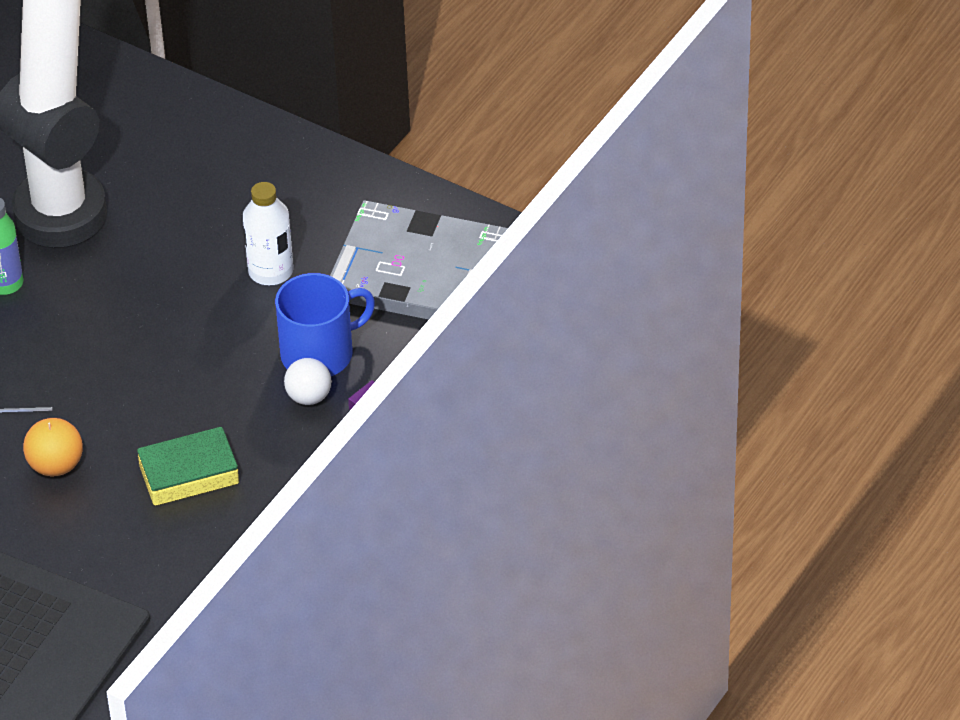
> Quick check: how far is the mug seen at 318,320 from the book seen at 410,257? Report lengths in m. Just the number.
0.15
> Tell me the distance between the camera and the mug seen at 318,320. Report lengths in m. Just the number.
4.77
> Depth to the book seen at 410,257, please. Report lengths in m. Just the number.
4.83
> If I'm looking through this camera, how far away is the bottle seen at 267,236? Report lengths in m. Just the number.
4.77
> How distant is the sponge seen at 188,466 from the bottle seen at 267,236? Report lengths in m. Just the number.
0.34
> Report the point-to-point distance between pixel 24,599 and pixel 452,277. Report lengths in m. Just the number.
0.70
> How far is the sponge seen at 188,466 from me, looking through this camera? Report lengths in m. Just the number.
4.59
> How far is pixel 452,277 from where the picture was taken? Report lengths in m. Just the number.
4.80
